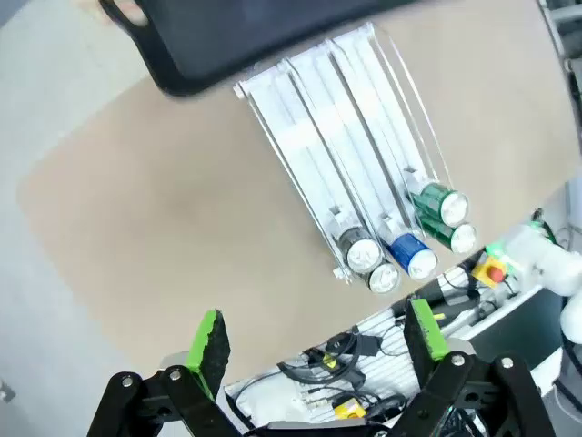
Input: So how far is pixel 381,263 from pixel 267,261? [millimeters]
Output: 204
Input: What distance is there between pixel 130,259 and pixel 225,219? [millimeters]
Output: 192
Input: How far off is pixel 339,175 from whoever took this picture? [millimeters]
Output: 537
Input: Depth-wise, pixel 267,261 or pixel 381,263: which comes first?
Output: pixel 381,263
